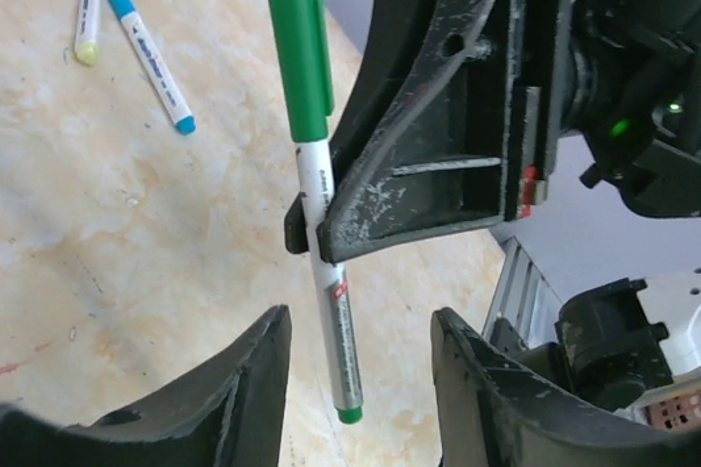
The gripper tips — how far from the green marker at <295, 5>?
Distance is 87 mm.
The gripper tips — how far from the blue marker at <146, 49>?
Distance is 286 mm.
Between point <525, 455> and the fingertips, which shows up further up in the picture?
The fingertips are further up in the picture.
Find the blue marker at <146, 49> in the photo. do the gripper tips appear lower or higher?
The gripper tips are lower in the photo.
